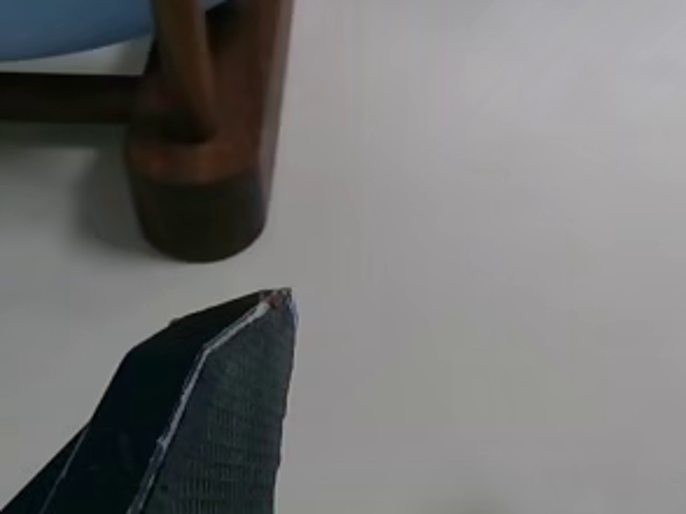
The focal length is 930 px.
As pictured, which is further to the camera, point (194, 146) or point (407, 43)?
point (407, 43)

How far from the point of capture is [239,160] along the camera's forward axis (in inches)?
6.32

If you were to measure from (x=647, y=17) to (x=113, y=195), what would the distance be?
0.135m

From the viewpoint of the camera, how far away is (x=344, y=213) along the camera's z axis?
17.6 centimetres

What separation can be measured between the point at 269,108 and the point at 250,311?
8.8cm

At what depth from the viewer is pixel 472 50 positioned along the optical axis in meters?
0.211

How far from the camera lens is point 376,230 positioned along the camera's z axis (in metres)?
0.173

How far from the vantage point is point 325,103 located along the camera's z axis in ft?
0.648

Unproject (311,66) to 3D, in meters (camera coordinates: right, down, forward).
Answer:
(-0.007, -0.042, 0.206)

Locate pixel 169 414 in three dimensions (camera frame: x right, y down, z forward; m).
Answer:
(-0.013, 0.012, 0.073)

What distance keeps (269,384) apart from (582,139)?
11.6cm

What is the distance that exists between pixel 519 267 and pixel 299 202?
0.142 ft

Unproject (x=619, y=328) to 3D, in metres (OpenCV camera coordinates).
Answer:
(0.048, 0.012, 0.156)

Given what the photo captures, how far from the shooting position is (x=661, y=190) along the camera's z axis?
0.180 metres

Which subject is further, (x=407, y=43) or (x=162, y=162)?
(x=407, y=43)

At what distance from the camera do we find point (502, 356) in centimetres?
15.2

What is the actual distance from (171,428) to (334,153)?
0.120 metres

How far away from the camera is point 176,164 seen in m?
0.160

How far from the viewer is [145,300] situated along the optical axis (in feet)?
0.531

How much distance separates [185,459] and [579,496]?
0.080 meters
